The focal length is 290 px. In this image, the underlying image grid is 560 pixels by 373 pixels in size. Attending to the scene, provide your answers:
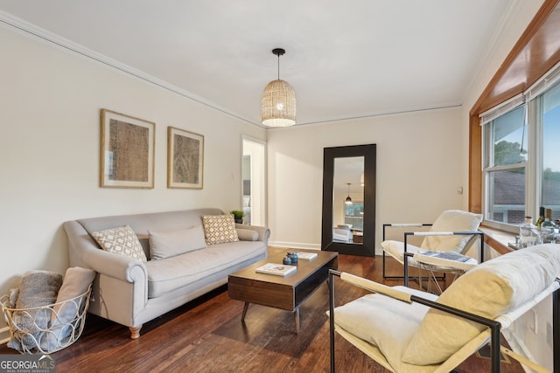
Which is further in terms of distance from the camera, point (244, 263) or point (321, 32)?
point (244, 263)

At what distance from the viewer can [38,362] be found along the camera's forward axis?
1.82 meters

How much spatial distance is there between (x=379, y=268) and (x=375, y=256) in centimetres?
73

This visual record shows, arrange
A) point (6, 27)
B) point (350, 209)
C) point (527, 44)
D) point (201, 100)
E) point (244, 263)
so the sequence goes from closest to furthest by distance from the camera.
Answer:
point (527, 44) < point (6, 27) < point (244, 263) < point (201, 100) < point (350, 209)

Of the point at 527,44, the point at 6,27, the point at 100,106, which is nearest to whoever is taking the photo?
the point at 527,44

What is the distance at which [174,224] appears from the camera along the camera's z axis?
11.0ft

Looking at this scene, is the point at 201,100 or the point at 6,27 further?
the point at 201,100

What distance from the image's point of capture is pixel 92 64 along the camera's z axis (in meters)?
2.75

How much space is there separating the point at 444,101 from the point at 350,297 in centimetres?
319

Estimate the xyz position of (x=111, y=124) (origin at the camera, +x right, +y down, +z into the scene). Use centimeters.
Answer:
(-171, -63, 290)

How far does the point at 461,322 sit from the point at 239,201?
410 centimetres

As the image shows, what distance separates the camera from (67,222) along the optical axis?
2.51 metres

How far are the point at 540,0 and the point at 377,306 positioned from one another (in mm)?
1939

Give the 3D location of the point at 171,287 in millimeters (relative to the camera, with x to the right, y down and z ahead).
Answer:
(-894, 833, 2352)

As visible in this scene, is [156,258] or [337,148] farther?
[337,148]

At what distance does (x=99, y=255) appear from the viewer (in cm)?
225

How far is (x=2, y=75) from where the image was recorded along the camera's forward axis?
216 centimetres

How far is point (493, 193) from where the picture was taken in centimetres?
325

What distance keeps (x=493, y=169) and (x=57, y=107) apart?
440cm

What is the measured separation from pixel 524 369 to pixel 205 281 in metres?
2.45

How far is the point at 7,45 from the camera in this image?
2193 millimetres

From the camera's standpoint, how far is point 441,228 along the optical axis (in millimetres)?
3283

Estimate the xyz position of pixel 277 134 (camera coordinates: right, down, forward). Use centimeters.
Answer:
(-4, -103, 560)
